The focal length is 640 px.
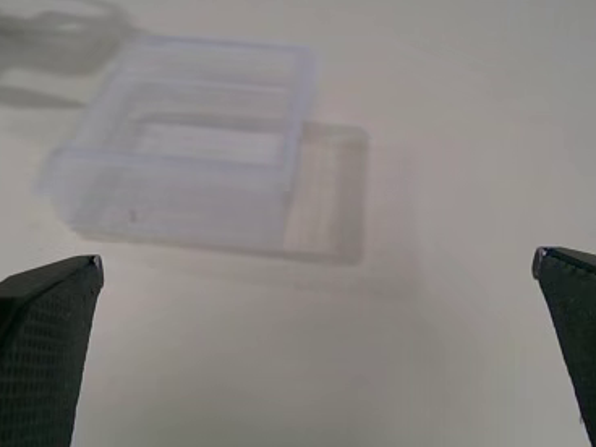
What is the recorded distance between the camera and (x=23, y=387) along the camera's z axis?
0.070 metres

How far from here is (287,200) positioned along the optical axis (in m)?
0.317

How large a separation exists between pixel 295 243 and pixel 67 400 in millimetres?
211

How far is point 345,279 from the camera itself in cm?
28.0

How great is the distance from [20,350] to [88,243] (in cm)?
22.8

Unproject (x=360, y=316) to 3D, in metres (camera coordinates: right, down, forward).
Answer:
(0.025, 0.038, 0.263)

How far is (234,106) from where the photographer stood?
0.370 m

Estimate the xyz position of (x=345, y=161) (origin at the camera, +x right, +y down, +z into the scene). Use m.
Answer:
(0.025, -0.033, 0.340)

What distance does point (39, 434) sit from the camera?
0.074 meters

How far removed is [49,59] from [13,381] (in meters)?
0.387

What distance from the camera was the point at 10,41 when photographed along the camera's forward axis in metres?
0.424

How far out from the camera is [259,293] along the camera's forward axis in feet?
0.891

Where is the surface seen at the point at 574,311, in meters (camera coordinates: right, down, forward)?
(0.040, 0.013, 0.094)

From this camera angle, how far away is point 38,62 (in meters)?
0.405

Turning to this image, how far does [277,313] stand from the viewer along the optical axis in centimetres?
26.3

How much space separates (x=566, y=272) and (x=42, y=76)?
37.1 centimetres

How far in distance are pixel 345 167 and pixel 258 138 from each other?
0.169ft

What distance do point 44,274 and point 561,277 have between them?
0.248 feet
